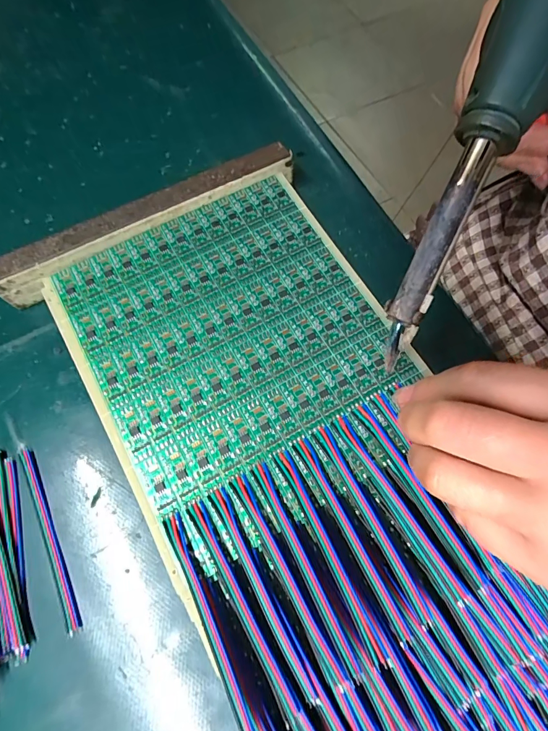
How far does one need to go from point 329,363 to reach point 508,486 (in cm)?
10.8

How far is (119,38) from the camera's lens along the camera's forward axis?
361 mm

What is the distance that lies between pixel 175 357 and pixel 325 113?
5.292 feet

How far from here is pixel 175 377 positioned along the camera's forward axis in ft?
0.71

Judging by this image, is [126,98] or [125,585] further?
[126,98]

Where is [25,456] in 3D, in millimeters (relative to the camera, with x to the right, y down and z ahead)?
(-137, 51, 221)

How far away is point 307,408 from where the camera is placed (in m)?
0.21

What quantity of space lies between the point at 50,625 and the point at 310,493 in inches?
5.47

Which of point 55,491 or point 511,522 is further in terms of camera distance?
point 55,491

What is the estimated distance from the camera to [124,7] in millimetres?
379

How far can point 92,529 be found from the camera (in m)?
0.20

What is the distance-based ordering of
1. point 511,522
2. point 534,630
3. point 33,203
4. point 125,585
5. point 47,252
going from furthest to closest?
point 33,203
point 47,252
point 125,585
point 534,630
point 511,522

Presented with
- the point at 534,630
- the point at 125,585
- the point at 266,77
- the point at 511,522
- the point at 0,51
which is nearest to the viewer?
the point at 511,522

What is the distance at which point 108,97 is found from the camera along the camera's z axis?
0.33 meters

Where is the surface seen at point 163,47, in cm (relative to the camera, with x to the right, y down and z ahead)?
(-9.5, -27.6, 35.3)

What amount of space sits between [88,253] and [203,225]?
7.2cm

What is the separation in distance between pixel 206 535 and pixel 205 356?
0.09 m

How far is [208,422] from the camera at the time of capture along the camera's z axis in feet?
0.68

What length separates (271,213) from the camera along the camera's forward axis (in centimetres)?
25.5

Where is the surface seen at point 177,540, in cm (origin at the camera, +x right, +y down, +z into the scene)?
(-4.6, 8.4, 18.5)

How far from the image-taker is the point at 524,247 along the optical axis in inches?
9.19

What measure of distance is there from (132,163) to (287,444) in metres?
0.24

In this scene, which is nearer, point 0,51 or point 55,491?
point 55,491
